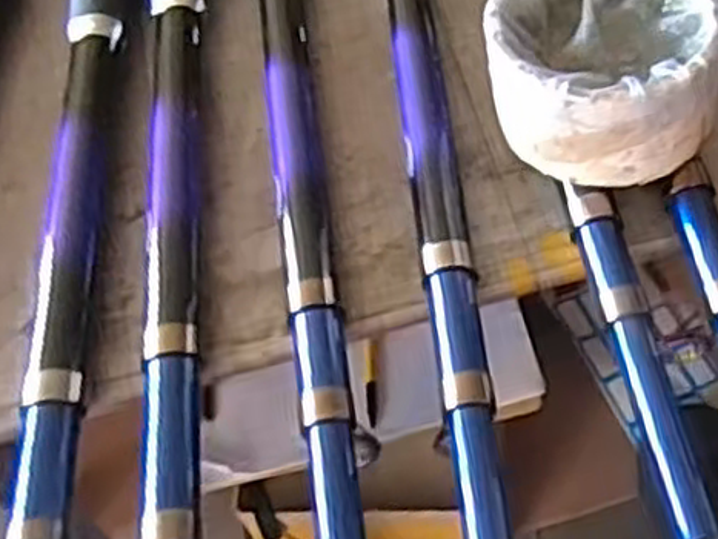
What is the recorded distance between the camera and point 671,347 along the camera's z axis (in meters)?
1.036

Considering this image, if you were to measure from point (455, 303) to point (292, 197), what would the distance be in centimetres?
7.6

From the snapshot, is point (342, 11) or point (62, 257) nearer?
point (62, 257)

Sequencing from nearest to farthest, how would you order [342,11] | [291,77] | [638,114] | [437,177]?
[638,114], [437,177], [291,77], [342,11]

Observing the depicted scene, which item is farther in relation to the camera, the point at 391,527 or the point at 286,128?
the point at 391,527

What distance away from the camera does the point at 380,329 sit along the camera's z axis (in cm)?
36.5

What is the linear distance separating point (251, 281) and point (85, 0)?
0.523 feet

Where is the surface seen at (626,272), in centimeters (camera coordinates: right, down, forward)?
(9.0, 0.1, 34.0)

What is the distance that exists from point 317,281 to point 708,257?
13.4 cm

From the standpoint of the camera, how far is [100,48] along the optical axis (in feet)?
1.468

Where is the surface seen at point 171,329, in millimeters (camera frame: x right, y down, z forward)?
(-59, 19, 361)

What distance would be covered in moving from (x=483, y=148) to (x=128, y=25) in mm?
167

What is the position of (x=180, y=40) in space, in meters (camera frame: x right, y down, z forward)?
(-0.073, -0.097, 0.447)

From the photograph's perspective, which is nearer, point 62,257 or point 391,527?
point 62,257

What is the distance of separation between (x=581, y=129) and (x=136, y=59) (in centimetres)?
21.2

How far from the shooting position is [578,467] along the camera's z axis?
106.7 cm

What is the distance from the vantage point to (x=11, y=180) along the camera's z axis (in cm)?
44.1

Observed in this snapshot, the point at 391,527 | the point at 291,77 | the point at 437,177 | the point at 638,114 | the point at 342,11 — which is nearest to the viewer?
the point at 638,114

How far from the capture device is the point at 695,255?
343 mm

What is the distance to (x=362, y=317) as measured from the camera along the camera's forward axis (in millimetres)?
369

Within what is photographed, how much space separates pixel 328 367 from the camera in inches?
13.60

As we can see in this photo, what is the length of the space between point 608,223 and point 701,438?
0.540 metres

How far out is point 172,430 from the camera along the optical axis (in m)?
0.342
